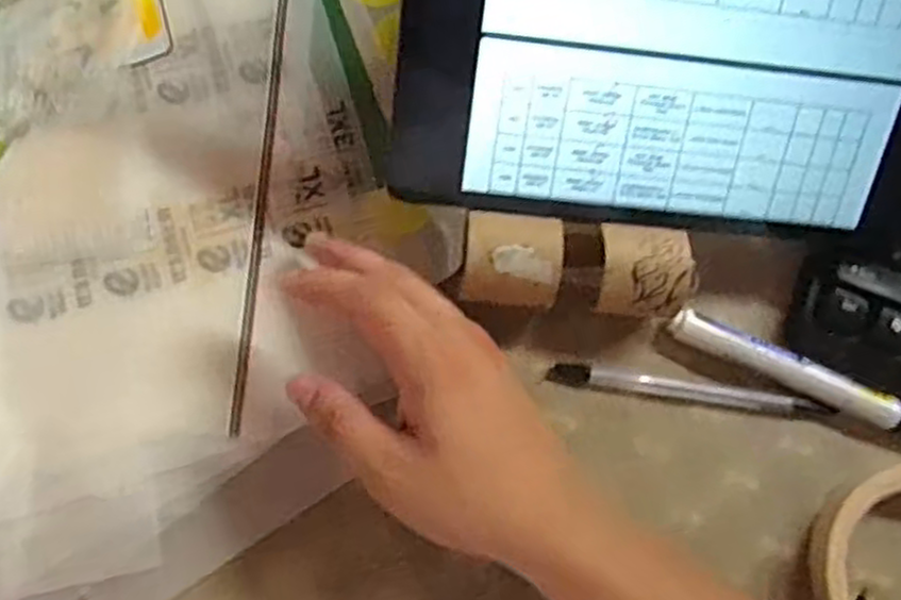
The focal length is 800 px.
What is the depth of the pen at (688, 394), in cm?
37.8
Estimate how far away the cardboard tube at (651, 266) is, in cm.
37.3
